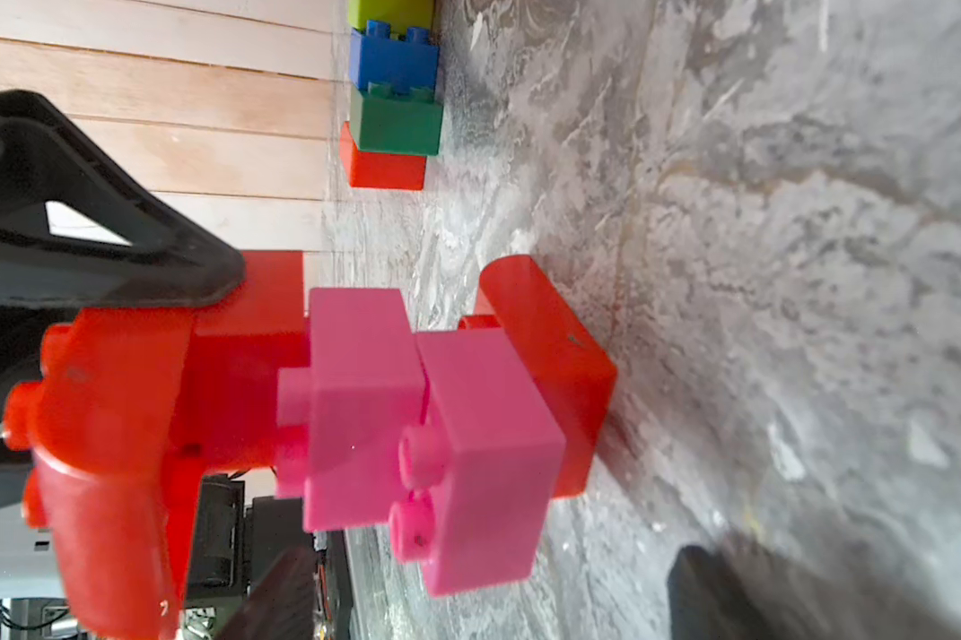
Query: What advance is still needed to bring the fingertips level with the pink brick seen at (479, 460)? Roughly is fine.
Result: 9mm
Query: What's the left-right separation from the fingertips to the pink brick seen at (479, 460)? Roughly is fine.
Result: left: 3mm
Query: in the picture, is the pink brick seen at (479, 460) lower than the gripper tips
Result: no
